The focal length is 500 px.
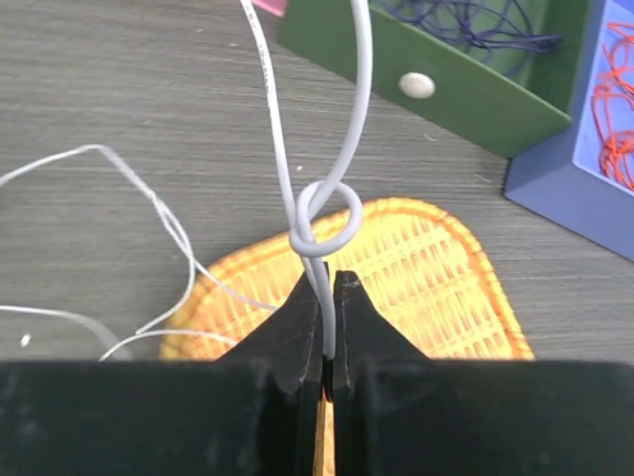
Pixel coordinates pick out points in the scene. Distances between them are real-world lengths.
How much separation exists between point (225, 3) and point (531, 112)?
205 millimetres

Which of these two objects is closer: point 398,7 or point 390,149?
point 390,149

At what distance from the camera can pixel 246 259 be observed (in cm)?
26.5

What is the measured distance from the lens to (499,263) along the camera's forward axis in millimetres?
330

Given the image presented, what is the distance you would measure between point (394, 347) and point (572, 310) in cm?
29.9

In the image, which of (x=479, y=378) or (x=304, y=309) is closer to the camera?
(x=479, y=378)

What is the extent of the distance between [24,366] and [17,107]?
291mm

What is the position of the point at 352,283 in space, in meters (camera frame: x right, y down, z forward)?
(0.009, 0.012, 0.129)

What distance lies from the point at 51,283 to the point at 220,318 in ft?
0.290

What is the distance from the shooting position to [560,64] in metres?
0.330

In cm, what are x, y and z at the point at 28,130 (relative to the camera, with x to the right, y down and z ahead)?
(-15.6, -5.8, 27.5)

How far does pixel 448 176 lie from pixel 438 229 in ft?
0.172

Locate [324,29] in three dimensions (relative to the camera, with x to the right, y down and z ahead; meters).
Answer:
(0.005, -0.124, 0.293)

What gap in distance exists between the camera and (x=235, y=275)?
10.39 inches

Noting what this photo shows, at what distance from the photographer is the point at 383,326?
0.326ft

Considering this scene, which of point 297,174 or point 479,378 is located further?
point 297,174

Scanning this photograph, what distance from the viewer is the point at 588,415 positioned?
1.26 inches

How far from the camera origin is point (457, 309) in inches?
11.75

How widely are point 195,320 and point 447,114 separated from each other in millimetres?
204

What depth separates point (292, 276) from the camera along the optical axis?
27.7cm

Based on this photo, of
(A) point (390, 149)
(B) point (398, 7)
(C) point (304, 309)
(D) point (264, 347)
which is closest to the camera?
(D) point (264, 347)

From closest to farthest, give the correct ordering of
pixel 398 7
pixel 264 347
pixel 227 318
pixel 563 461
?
pixel 563 461 < pixel 264 347 < pixel 227 318 < pixel 398 7

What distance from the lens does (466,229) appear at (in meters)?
0.299
